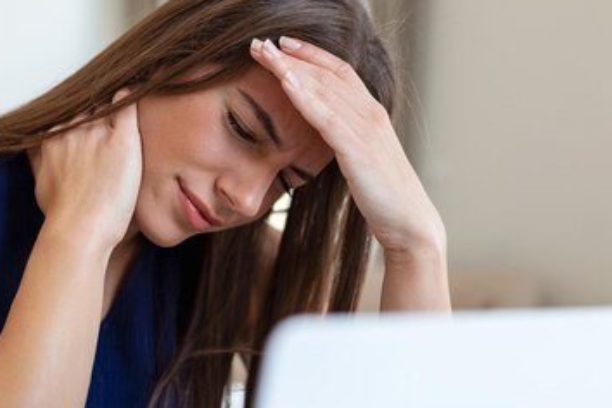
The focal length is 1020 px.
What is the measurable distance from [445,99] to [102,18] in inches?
69.1

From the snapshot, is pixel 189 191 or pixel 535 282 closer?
pixel 189 191

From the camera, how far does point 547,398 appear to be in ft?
1.39

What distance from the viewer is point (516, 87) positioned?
3385 mm

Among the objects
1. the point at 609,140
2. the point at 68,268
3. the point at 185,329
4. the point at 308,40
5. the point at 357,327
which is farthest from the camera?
the point at 609,140

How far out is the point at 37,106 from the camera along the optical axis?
1.03 metres

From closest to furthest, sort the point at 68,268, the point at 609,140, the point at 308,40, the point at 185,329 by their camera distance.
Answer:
1. the point at 68,268
2. the point at 308,40
3. the point at 185,329
4. the point at 609,140

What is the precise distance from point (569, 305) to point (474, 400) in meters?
2.94

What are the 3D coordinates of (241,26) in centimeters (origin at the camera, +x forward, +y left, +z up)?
(97, 6, 17)

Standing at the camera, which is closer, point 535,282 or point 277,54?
point 277,54

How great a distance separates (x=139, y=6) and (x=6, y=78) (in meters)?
0.75

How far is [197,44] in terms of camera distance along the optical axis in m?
0.97

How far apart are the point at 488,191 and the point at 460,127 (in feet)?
0.80

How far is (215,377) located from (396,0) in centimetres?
254

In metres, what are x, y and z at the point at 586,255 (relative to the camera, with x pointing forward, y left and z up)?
(3.24, -0.87, -0.16)

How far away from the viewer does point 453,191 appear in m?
3.54

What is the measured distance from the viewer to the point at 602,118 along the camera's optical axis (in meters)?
3.20

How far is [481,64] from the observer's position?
3471 mm

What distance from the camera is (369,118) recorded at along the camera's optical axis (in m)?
1.03

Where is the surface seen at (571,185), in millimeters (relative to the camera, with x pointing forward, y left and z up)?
(3268, -830, 56)

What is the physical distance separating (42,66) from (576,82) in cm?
224

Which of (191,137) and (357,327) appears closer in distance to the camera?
(357,327)

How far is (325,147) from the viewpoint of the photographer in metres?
1.04
